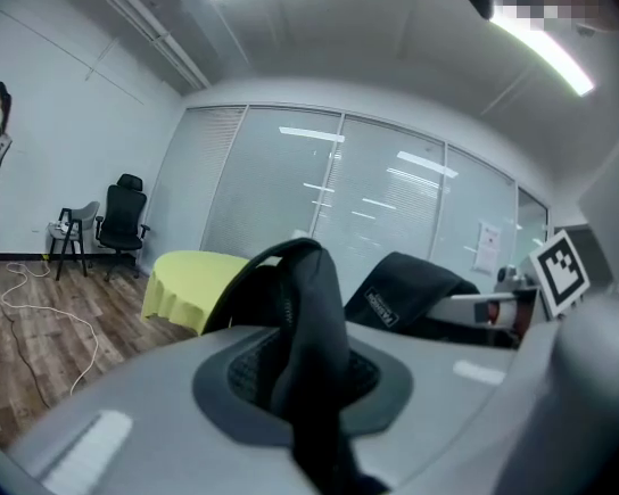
The spot at pixel (205, 129) is at a depth of 5 ft.
The range from the camera to the spot at pixel (217, 102) is 5 ft.
The estimated depth of the spot at pixel (194, 248) from the camera is 5 ft.
